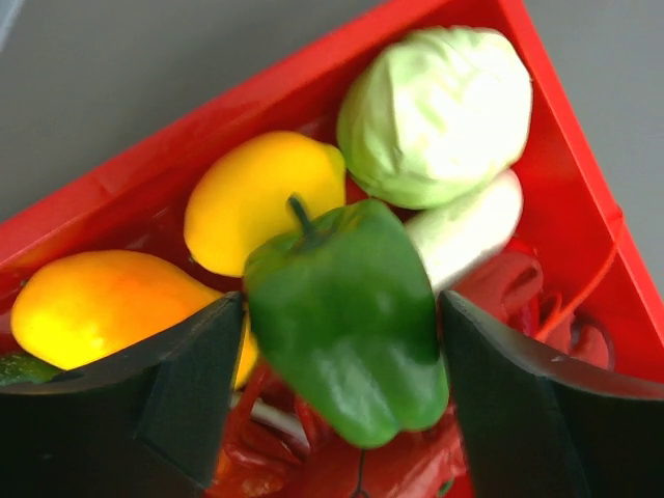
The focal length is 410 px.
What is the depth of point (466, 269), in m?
0.219
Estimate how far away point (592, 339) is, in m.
0.223
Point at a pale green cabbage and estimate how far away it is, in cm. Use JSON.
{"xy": [434, 119], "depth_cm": 16.9}
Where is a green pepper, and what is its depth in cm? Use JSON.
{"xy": [342, 301], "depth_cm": 12.9}
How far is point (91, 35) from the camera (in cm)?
21.9
